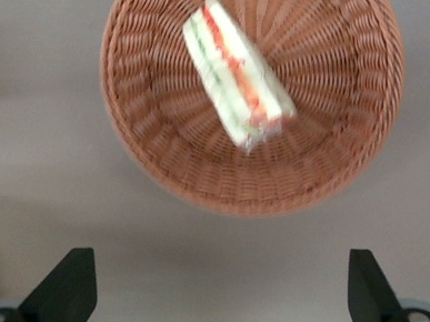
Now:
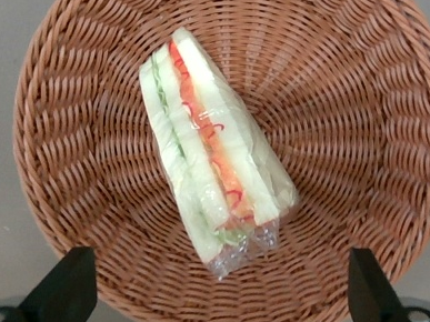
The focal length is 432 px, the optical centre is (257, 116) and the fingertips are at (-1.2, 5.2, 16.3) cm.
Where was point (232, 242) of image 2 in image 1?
[254, 133]
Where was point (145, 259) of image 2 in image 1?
[191, 160]
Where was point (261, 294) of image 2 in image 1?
[273, 181]
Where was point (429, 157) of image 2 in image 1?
[385, 79]
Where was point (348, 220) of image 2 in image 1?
[333, 128]
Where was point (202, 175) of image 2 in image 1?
[233, 93]
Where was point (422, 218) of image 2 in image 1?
[381, 122]
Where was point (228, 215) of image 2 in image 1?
[250, 115]
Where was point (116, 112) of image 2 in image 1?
[166, 58]
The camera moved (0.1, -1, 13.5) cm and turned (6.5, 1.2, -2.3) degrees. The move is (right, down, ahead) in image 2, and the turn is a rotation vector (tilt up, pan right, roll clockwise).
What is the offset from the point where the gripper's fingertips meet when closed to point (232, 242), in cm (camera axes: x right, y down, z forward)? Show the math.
In image 1: (254, 133)
Lens distortion: small
With the camera's turn undone = (254, 133) rotated by (-6.5, -1.2, 2.3) degrees = (243, 182)
Disparity in y = 182 − 242 = -60 px
Pixels from centre = 182 − 116 = 66 px
Depth = (focal length × move down − pixels from centre × move ahead) / disparity = (432 × (-1) − 66 × 13.5) / (-60) = (-432 − 891) / (-60) = -1323 / (-60) = 22.1 cm
Right of the camera = (x − centre x) × depth / focal length = (232 − 257) × 22.1 / 432 = -1.3 cm
Down from the camera = (y − centre y) × depth / focal length = (242 − 116) × 22.1 / 432 = 6.4 cm
Offset = (right, down, depth) − fingertips = (-1.3, 6.4, 22.1) − (-1.2, 5.2, 16.3) = (-0.1, 1.2, 5.8) cm
Between the fingers? no
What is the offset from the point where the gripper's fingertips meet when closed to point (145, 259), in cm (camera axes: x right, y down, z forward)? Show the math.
In image 1: (191, 160)
Lens distortion: small
With the camera's turn undone = (191, 160) rotated by (-6.5, -1.2, 2.3) degrees = (178, 208)
Disparity in y = 208 − 259 = -51 px
Pixels from centre = 208 − 116 = 92 px
Depth = (focal length × move down − pixels from centre × move ahead) / disparity = (432 × (-1) − 92 × 13.5) / (-51) = (-432 − 1242) / (-51) = -1674 / (-51) = 32.8 cm
Right of the camera = (x − centre x) × depth / focal length = (145 − 257) × 32.8 / 432 = -8.5 cm
Down from the camera = (y − centre y) × depth / focal length = (259 − 116) × 32.8 / 432 = 10.9 cm
Offset = (right, down, depth) − fingertips = (-8.5, 10.9, 32.8) − (-1.2, 5.2, 16.3) = (-7.3, 5.7, 16.5) cm
Between the fingers? no
